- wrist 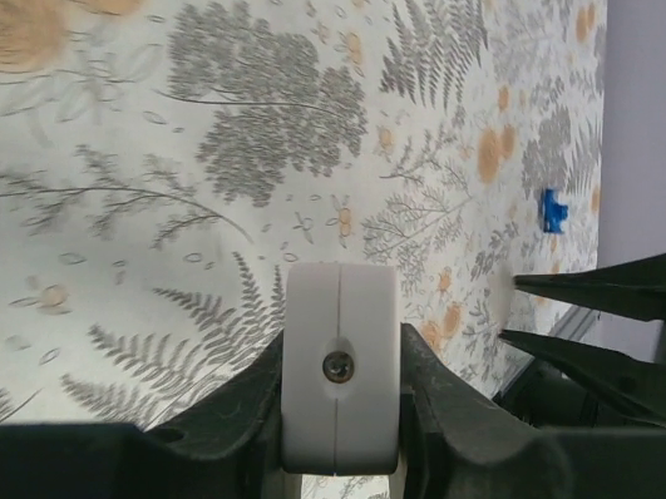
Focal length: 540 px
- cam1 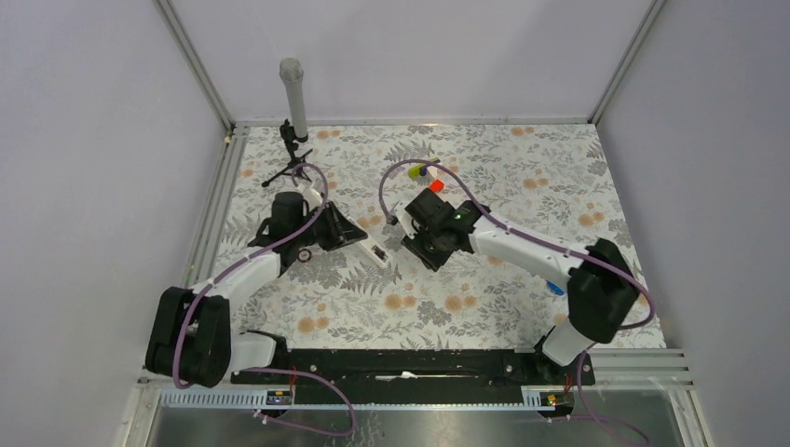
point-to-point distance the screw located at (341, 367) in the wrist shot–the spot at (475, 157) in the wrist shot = 369 mm
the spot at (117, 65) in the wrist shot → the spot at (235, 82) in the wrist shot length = 55 mm
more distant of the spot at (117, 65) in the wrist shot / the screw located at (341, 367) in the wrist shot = The spot at (117, 65) in the wrist shot
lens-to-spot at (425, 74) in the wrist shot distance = 363 mm
